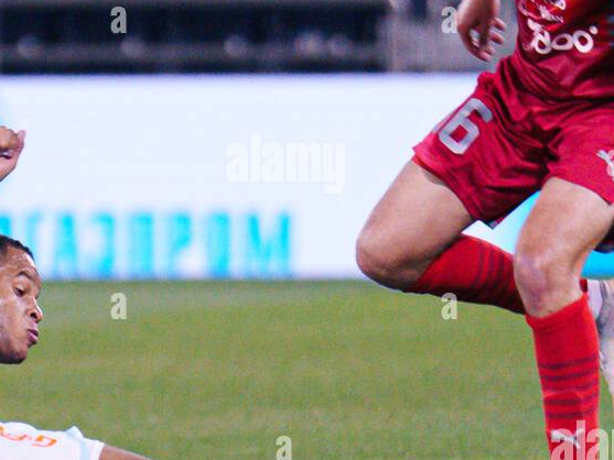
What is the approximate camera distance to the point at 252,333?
19.4m

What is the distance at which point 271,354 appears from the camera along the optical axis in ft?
58.4

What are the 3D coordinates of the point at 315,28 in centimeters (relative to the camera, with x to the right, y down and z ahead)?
(6, -139, 2811)

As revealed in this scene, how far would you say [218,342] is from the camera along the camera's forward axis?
18703mm

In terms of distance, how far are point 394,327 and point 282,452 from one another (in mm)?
7678

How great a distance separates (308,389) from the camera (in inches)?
621

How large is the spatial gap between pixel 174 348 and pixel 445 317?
3254 mm

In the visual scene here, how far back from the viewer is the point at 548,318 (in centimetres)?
910

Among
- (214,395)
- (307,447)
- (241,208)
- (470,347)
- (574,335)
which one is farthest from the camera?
(241,208)

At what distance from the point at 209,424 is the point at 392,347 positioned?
481 cm

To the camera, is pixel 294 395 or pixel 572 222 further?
pixel 294 395

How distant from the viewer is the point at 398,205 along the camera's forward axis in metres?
10.4

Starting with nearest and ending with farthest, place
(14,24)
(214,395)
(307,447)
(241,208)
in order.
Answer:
(307,447), (214,395), (241,208), (14,24)

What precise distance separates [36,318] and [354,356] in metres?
8.51

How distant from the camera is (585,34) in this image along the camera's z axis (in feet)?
32.3

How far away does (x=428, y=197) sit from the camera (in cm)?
1039

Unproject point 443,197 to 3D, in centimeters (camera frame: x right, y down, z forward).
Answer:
(35, -8, 1037)

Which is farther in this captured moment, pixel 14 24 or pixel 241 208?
pixel 14 24

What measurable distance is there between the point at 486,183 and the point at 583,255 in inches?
42.9

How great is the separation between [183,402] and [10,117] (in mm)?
9070

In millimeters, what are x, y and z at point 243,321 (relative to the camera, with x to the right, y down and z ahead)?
(-318, 458, 20391)

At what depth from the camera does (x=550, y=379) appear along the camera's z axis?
9145mm
